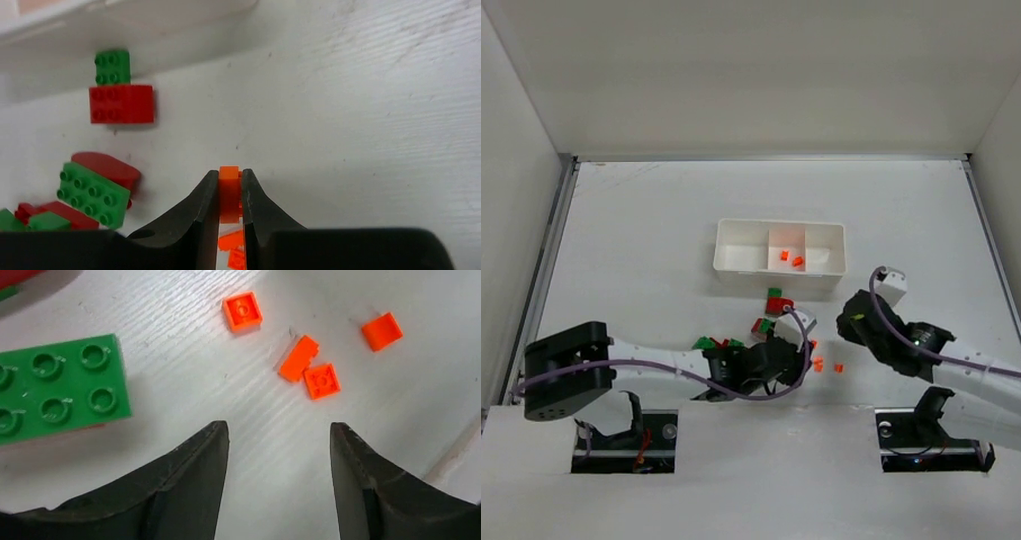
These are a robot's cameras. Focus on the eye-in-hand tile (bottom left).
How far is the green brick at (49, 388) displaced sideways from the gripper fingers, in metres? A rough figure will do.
0.08 m left, more or less.
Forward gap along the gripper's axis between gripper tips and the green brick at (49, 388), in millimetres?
5 mm or so.
